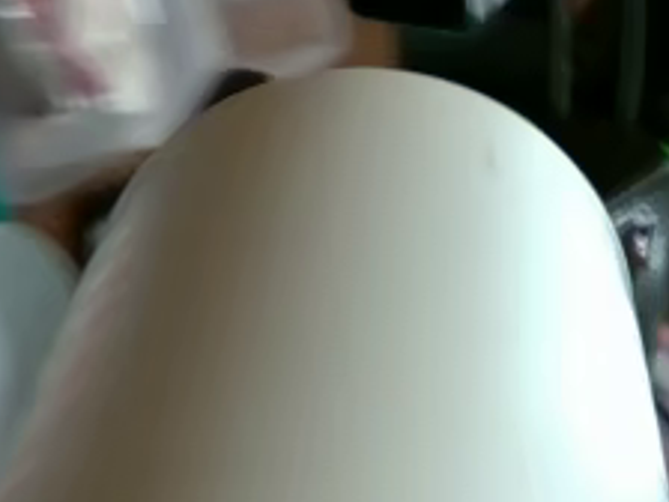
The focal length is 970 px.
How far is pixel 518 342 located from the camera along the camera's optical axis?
0.086 m

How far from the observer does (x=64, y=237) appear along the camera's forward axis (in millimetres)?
518

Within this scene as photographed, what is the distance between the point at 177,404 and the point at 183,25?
655 millimetres

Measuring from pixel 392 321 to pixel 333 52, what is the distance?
66.0 cm

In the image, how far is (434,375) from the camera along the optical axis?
0.079 meters

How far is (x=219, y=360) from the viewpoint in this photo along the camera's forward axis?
80mm

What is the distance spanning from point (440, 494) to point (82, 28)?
0.488m

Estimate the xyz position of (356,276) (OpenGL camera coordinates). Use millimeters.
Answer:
(2, -2, -85)

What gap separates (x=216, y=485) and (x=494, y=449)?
0.022m

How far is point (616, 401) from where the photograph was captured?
90 mm

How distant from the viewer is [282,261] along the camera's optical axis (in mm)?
87

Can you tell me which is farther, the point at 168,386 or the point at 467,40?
the point at 467,40

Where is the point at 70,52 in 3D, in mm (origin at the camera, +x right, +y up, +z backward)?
(-138, 104, -500)

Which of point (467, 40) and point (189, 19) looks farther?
point (189, 19)

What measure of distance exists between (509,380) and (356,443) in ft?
0.051

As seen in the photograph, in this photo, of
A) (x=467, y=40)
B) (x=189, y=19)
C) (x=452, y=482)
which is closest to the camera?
(x=452, y=482)

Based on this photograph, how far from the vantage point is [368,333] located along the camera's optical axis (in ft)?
0.265

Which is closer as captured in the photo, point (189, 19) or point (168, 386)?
point (168, 386)

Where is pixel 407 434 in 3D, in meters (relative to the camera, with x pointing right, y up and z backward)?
(0.006, -0.014, -0.075)

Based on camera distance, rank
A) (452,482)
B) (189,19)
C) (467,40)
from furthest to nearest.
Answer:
(189,19)
(467,40)
(452,482)

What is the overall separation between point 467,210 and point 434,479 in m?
0.031

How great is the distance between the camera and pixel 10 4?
1.529 ft

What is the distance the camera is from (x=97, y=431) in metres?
0.079
